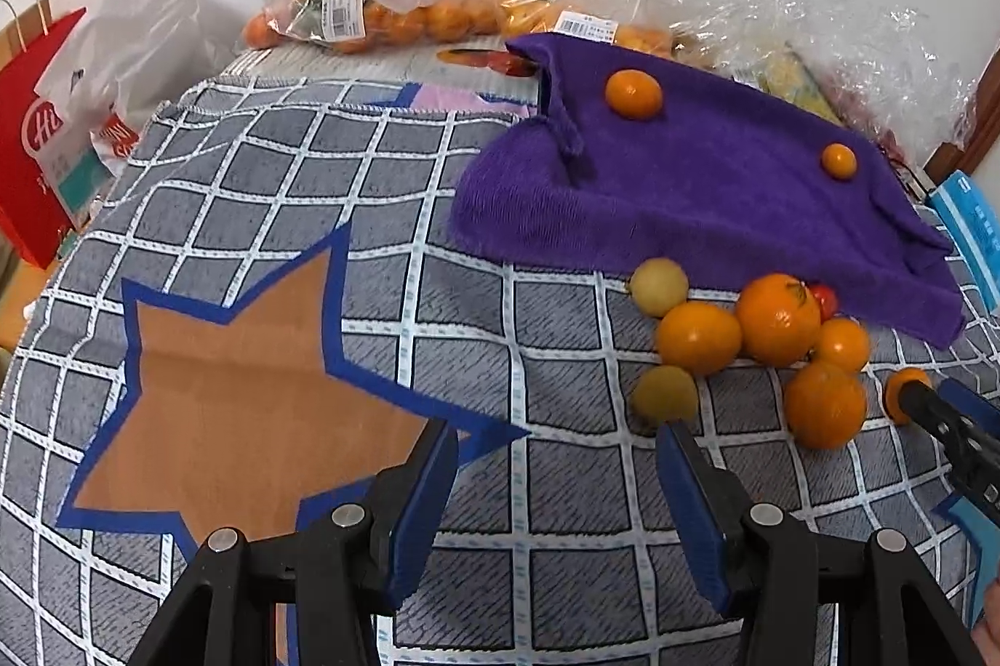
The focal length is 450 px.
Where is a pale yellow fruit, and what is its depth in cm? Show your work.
Location: (659, 286)
Opposite edges: (635, 302), (681, 269)
Size in the image = √((681 - 635)² + (302 - 269)²) = 57 px
True size ≈ 2.5 cm
Distance from the camera = focal length × true size / size in the image = 450 × 2.5 / 57 = 19.7 cm
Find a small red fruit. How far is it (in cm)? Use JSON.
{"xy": [828, 303], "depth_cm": 21.0}
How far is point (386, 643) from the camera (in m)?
0.102
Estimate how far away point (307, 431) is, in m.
0.136
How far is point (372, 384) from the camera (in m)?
0.152
